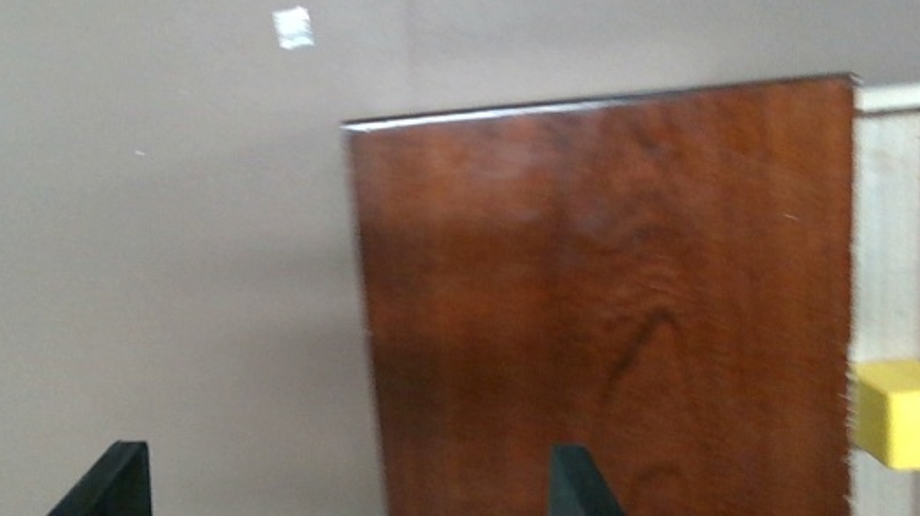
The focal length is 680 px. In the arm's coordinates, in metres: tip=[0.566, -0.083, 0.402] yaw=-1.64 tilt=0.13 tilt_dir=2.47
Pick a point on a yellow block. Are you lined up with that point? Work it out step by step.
Yellow block: pixel (899, 411)
Spot straight below the gripper: (394, 260)
Offset right in the image ≈ 0.300 m
Offset up in the image ≈ -0.108 m
Image right, in the arm's axes = (cos(yaw), sin(yaw)) = (cos(-1.64), sin(-1.64)) = (-0.069, -0.998)
Image up, in the arm's axes = (-sin(yaw), cos(yaw)) = (0.998, -0.069)
Move = offset right × image right + offset up × image up = 0.300 × (-0.069, -0.998) + (-0.108) × (0.998, -0.069) = (-0.128, -0.292) m
New position = tip + move = (0.566, -0.083) + (-0.128, -0.292) = (0.438, -0.375) m
Length of the move = √((-0.128)² + (-0.292)²) = 0.319 m
Lined up (within 0.02 m)? 0.319 ≥ 0.02, so no
